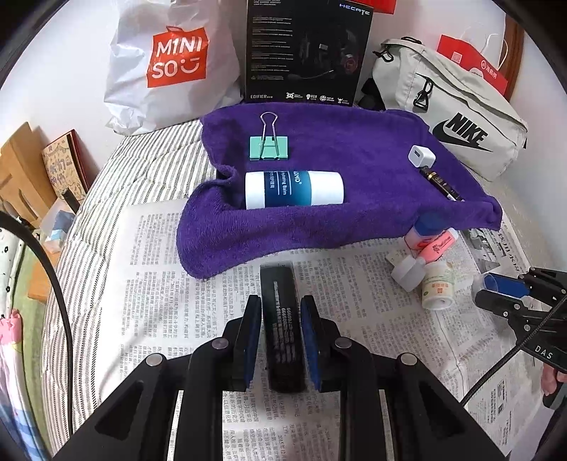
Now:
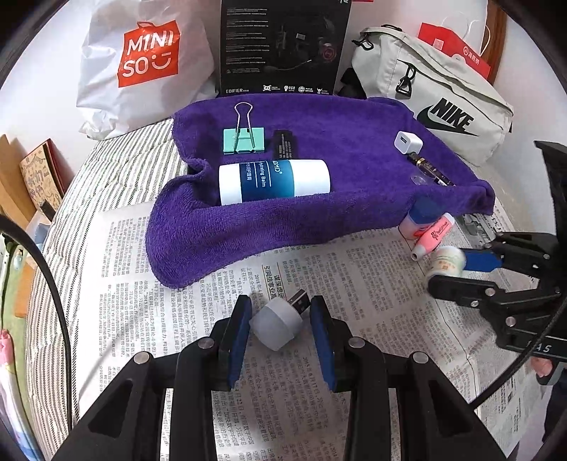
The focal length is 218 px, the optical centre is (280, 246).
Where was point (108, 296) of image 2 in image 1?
[135, 282]
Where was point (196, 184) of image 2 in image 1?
[224, 188]
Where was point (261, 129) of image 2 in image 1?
[285, 138]
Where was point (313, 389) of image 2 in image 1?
hidden
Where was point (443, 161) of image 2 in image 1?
[454, 176]
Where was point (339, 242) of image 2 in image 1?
[349, 248]
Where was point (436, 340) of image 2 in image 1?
[430, 343]
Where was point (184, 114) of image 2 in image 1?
[212, 119]
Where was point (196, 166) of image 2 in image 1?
[225, 171]
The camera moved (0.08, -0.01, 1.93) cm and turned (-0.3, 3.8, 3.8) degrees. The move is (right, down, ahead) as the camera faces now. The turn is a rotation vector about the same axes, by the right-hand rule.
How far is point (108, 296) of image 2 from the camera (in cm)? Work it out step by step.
Same point in image 1: (135, 282)
Lens distortion: too large to triangulate
Depth ≈ 11.6 cm
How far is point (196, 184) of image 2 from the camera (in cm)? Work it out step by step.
Same point in image 1: (224, 188)
Lens distortion: too large to triangulate
Depth ≈ 12.9 cm
